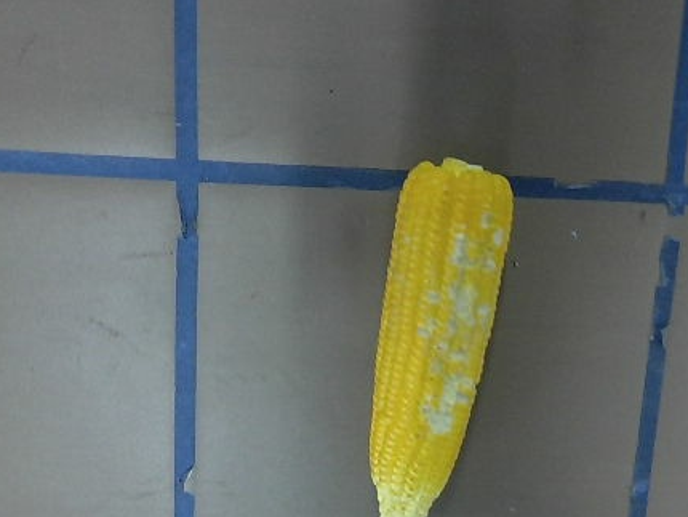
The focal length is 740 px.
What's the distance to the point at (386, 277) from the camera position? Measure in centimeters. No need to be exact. approximately 36 cm
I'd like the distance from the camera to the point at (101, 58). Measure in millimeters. approximately 338 mm
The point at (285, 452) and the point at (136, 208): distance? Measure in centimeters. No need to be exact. approximately 14 cm
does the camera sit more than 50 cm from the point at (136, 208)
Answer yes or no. no
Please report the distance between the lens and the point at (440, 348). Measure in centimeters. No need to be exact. approximately 33 cm
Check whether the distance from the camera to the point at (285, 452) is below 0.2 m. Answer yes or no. no
